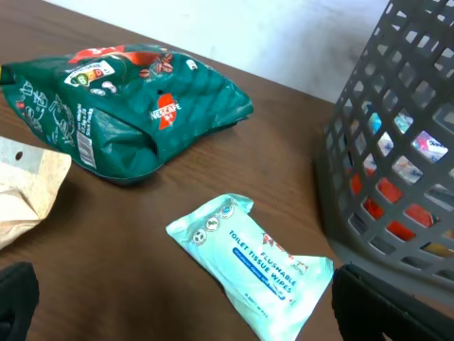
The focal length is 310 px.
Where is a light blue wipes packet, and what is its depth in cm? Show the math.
Pixel: (274, 282)
Edge pixels: (209, 201), (309, 315)
Size in the image = √((309 − 209)² + (315 − 201)²) = 152 px
Physical size ≈ 11.5 cm
Distance = focal length × physical size ÷ size in the image = 310 × 11.5 ÷ 152 = 23.5 cm
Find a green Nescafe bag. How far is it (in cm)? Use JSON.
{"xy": [119, 103], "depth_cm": 27.5}
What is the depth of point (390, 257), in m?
0.267
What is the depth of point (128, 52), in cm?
30.1
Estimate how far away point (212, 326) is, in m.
0.229
